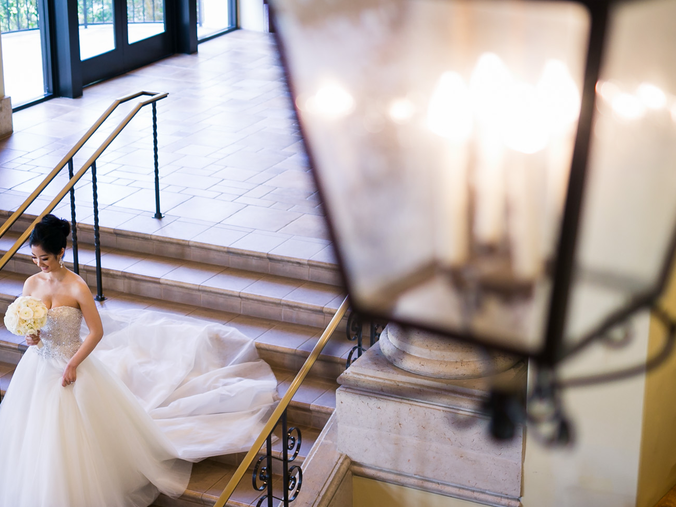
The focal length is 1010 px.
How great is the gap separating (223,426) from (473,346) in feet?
15.0

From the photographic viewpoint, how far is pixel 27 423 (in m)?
4.64

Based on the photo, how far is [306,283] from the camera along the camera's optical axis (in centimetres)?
626

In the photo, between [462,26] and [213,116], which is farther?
[213,116]

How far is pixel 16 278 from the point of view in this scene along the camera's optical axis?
665cm

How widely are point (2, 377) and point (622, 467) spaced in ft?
11.7

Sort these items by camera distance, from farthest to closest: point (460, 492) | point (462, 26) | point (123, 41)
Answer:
point (123, 41) > point (460, 492) > point (462, 26)

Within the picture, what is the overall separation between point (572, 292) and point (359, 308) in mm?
158

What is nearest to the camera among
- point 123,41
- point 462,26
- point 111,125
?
point 462,26

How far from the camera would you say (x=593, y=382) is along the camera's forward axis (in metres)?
0.71

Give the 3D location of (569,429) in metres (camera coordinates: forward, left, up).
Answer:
(0.72, -0.16, -0.12)

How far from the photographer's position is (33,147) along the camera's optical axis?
8.30 metres

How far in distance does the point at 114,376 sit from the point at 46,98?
5.67 meters

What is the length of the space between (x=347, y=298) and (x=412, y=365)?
3895 mm

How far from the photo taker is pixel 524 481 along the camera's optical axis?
181 inches

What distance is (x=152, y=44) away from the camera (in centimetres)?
1122

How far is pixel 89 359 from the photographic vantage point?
472cm

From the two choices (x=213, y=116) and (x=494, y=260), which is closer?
(x=494, y=260)

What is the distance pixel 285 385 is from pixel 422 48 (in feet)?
16.2

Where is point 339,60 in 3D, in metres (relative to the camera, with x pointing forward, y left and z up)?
(0.68, 0.00, 0.13)

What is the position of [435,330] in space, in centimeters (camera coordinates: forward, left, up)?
(70, -7, -5)

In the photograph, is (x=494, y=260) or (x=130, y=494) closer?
(x=494, y=260)

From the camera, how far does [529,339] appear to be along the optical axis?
0.66 meters
